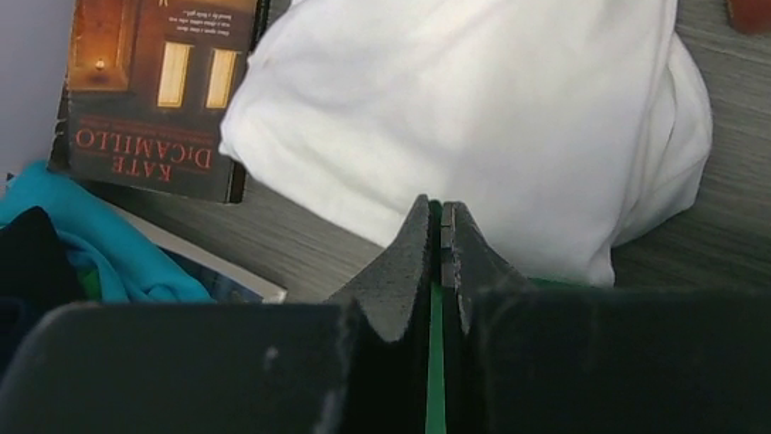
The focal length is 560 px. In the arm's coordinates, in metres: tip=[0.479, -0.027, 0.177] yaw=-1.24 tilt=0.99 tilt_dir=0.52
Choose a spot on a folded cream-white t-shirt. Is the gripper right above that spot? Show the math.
Folded cream-white t-shirt: pixel (496, 41)
Spot straight below the gripper: (510, 203)
Offset right in the image ≈ -0.008 m
Offset up in the image ≈ 0.080 m
Image right, in the arm's axes = (cos(yaw), sin(yaw)) = (cos(-1.24), sin(-1.24)) = (0.325, -0.946)
Image up, in the arm's axes = (-sin(yaw), cos(yaw)) = (0.946, 0.325)
Move = offset right × image right + offset up × image up = -0.008 × (0.325, -0.946) + 0.080 × (0.946, 0.325) = (0.073, 0.034) m
Target = tip + move = (0.479, -0.027) + (0.073, 0.034) = (0.552, 0.007) m
Length of the move = √(0.073² + 0.034²) = 0.081 m
Lined up (within 0.02 m)? 0.081 ≥ 0.02, so no
